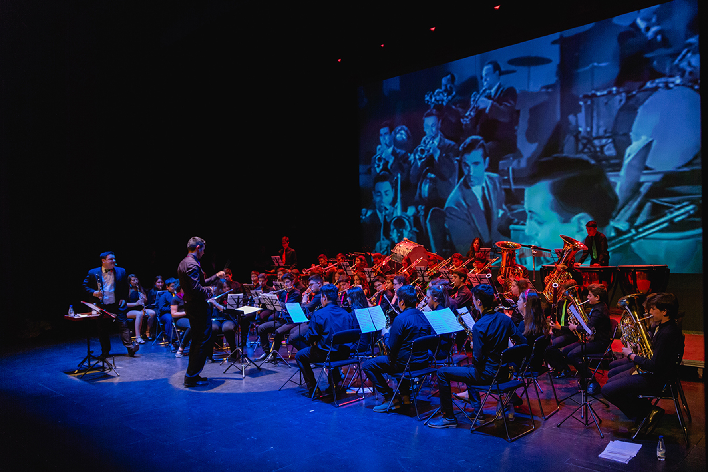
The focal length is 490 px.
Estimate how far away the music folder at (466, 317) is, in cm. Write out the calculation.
Edges: (458, 308), (471, 330)
Actual size ~ 29.5 cm
Size in the image = sqrt((471 - 458)**2 + (330 - 308)**2) = 26 px
Distance = focal length * actual size / size in the image = 490 * 29.5 / 26 = 556.0 cm
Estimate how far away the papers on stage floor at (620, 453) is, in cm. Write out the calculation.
Edges: (598, 456), (642, 445)
Actual size ~ 39.0 cm
Size in the image = sqrt((642 - 598)**2 + (456 - 445)**2) = 45 px
Distance = focal length * actual size / size in the image = 490 * 39.0 / 45 = 424.7 cm
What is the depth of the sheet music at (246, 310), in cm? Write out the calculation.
Edges: (234, 308), (262, 308)
Actual size ~ 40.6 cm
Size in the image = 262 - 234 = 28 px
Distance = focal length * actual size / size in the image = 490 * 40.6 / 28 = 710.5 cm
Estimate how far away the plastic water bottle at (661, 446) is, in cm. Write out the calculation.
Edges: (661, 435), (661, 460)
Actual size ~ 20.9 cm
Size in the image = 460 - 435 = 25 px
Distance = focal length * actual size / size in the image = 490 * 20.9 / 25 = 409.6 cm
